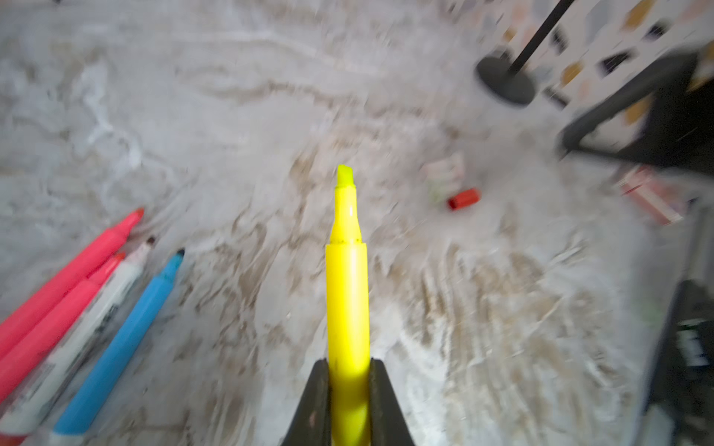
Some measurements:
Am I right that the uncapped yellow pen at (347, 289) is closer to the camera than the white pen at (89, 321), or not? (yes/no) Yes.
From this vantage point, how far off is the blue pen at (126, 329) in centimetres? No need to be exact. 17 cm.
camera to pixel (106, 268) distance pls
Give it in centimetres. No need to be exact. 18 cm.
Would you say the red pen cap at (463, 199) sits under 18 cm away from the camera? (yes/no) No.
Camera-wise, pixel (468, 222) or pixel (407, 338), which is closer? Pixel (407, 338).
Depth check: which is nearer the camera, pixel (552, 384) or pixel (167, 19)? Pixel (552, 384).
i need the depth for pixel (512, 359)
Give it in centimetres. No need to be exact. 24 cm.
